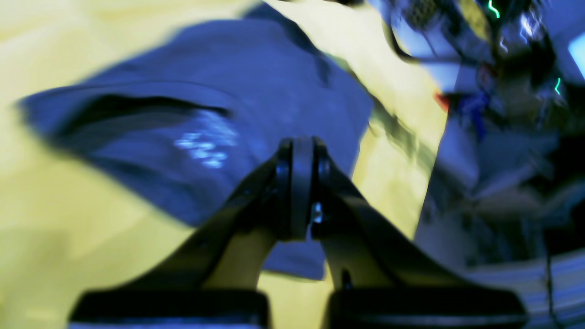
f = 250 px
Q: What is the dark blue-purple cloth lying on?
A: a pale yellow surface
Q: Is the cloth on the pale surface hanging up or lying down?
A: It is lying down, spread out on the surface.
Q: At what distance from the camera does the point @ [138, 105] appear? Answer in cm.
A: 18.4cm
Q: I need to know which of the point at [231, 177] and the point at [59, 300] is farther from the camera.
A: The point at [231, 177]
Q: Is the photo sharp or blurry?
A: The photo is blurry, with soft edges throughout.
